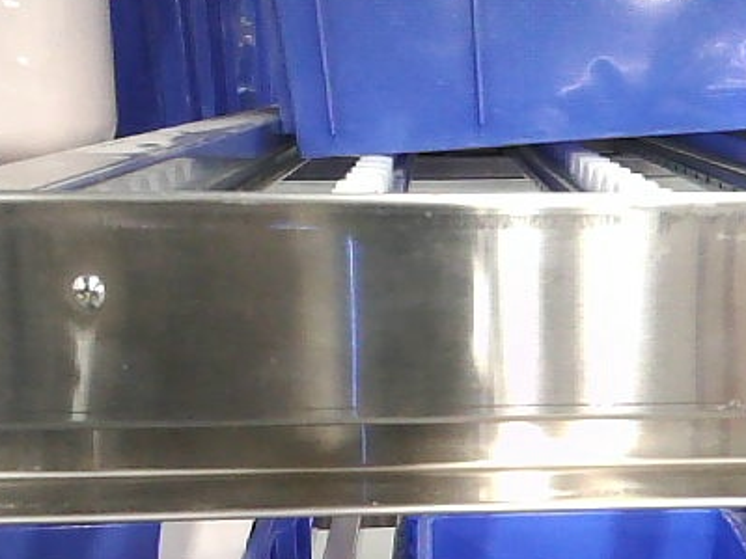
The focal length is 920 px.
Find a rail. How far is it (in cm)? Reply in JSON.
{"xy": [495, 345], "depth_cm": 26.2}
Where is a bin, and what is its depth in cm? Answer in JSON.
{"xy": [2, 64], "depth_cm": 49.4}
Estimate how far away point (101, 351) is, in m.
0.252
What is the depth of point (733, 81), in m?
0.610
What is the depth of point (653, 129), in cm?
62.1
